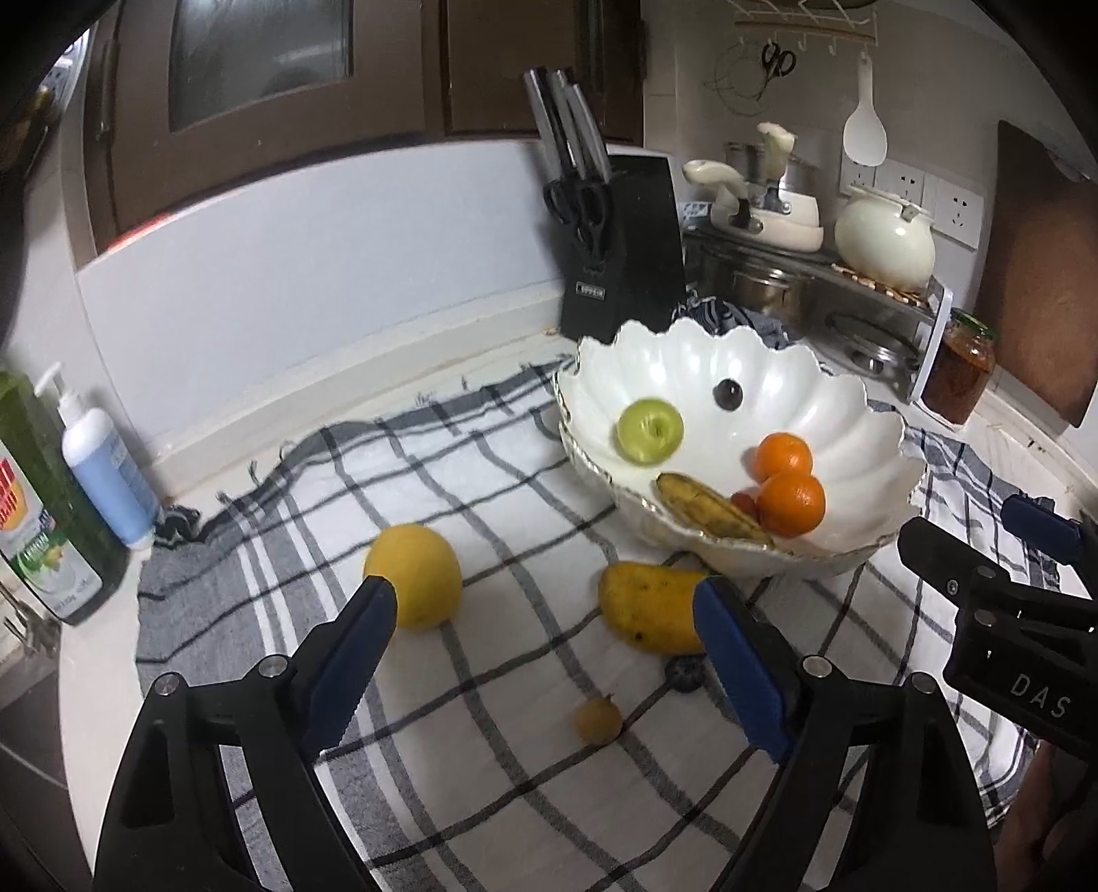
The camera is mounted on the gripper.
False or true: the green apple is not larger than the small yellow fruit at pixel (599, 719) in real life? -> false
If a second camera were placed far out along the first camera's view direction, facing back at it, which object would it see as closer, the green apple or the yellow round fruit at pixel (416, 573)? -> the green apple
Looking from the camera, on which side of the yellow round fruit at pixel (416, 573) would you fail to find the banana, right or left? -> left
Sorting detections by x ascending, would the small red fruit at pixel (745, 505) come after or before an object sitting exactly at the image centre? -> after
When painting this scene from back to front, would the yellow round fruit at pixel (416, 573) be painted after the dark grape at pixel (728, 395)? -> yes
